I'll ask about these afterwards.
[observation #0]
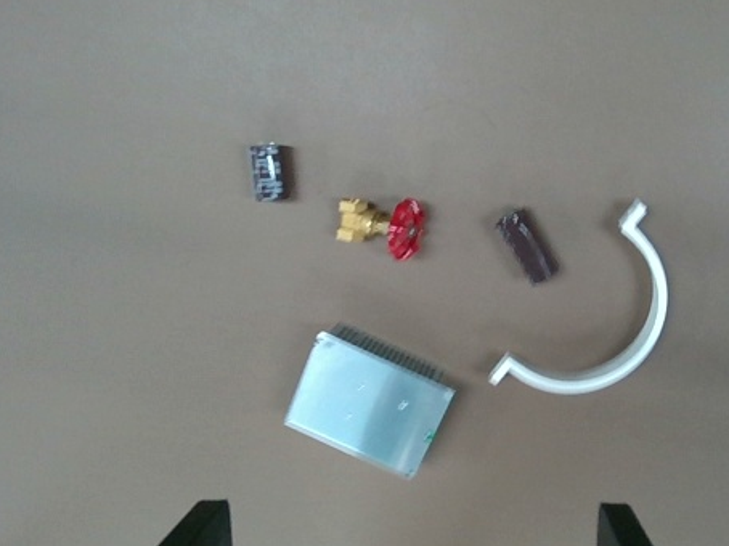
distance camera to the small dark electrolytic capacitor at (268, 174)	528 millimeters
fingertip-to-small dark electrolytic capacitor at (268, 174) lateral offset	147 millimeters left
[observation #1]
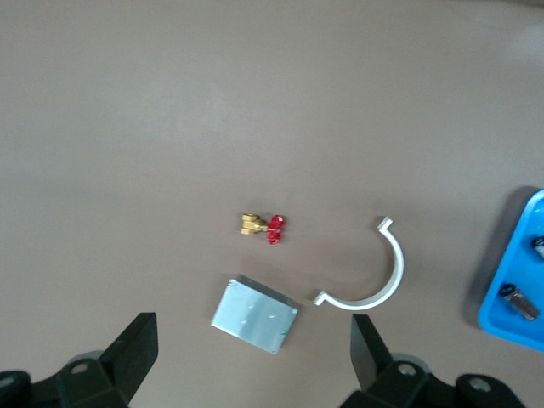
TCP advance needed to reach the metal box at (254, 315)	411 millimeters
